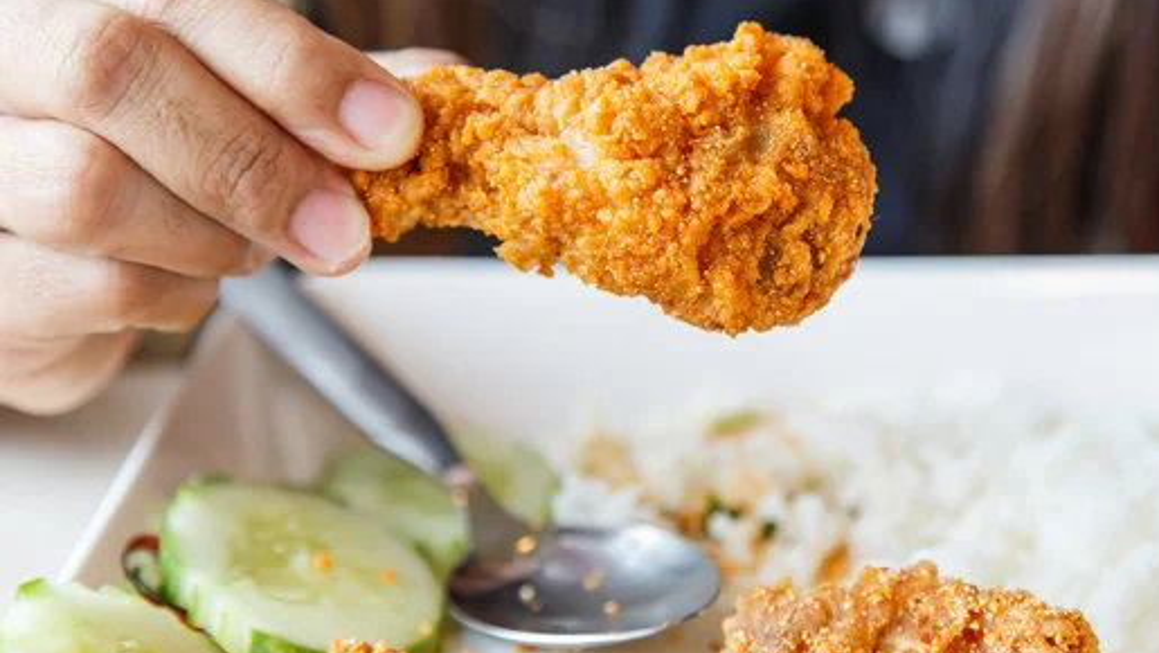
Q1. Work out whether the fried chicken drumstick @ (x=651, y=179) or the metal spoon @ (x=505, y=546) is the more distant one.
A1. The metal spoon

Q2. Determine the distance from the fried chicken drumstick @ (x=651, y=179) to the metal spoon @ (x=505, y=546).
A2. About 125 mm

